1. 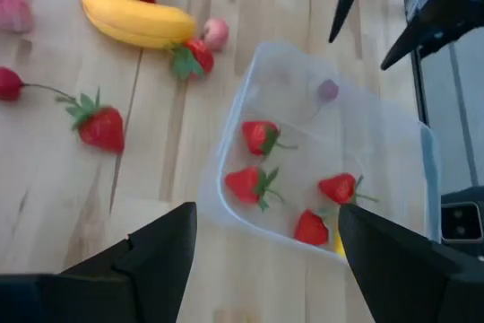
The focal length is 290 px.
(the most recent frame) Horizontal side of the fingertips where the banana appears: left
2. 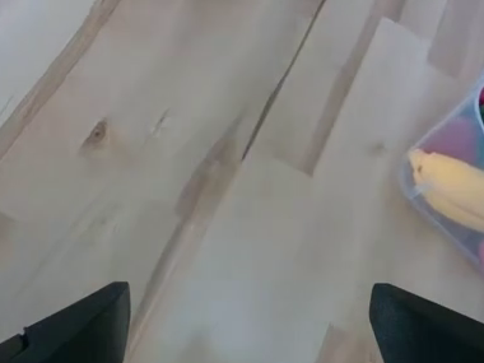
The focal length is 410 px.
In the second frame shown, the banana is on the right.
